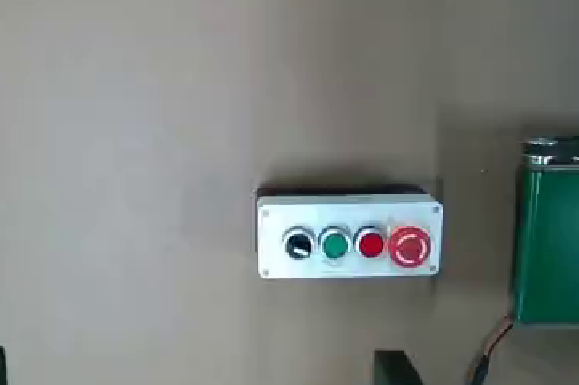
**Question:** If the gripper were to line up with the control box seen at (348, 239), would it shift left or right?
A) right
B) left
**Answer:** A) right

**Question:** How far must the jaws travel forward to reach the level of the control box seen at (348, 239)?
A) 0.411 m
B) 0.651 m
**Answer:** A) 0.411 m

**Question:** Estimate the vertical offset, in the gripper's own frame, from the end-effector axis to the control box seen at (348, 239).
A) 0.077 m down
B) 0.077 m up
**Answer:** A) 0.077 m down

